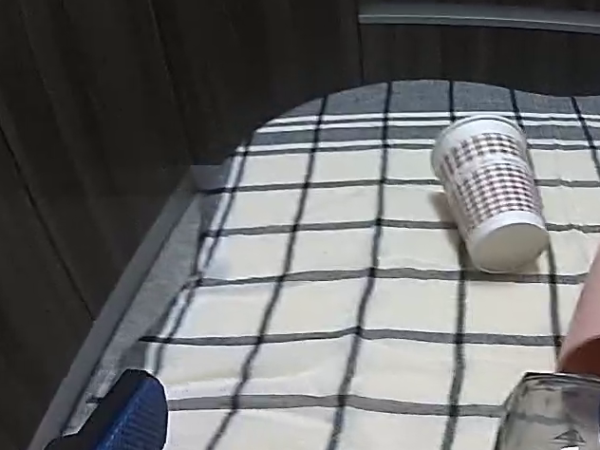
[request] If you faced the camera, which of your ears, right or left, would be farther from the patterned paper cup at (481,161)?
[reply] Right.
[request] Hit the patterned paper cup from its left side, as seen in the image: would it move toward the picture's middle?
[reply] No.
